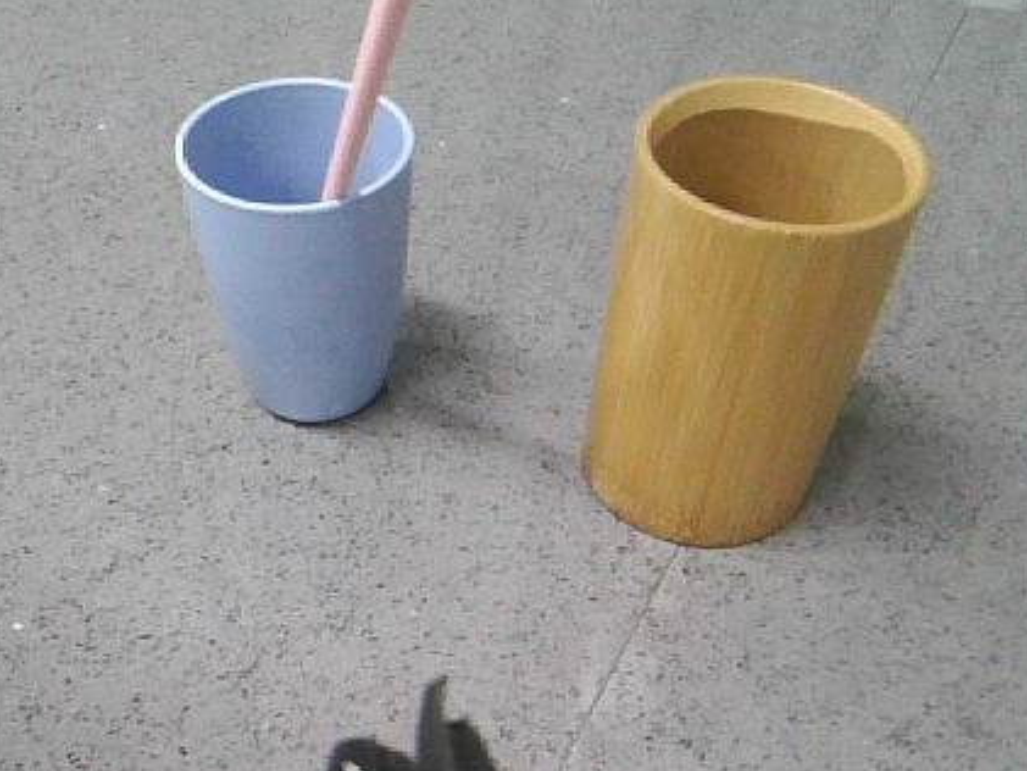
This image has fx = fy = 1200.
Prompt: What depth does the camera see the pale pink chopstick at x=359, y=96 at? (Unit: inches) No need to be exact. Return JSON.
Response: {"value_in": 13}

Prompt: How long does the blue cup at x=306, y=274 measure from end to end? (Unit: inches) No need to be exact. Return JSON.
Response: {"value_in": 5}

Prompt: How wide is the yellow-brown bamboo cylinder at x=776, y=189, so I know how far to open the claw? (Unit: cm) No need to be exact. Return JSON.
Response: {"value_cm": 8}

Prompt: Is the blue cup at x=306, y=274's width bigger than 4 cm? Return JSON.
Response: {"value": true}

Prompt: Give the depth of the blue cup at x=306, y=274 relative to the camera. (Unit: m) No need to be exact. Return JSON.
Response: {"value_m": 0.39}

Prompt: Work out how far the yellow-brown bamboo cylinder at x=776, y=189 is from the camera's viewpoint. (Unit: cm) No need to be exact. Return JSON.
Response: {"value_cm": 38}

